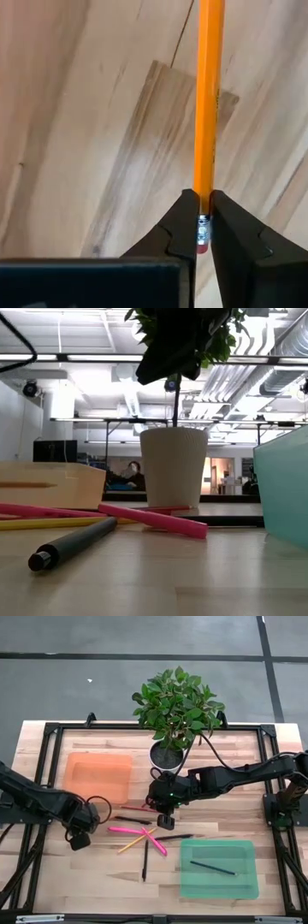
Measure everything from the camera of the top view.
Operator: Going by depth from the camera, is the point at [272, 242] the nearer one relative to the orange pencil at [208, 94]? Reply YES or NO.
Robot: YES
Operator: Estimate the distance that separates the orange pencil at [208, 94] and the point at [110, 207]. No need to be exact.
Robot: Approximately 4 inches
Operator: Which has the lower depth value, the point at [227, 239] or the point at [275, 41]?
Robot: The point at [227, 239]
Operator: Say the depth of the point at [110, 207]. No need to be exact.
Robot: Approximately 6 inches
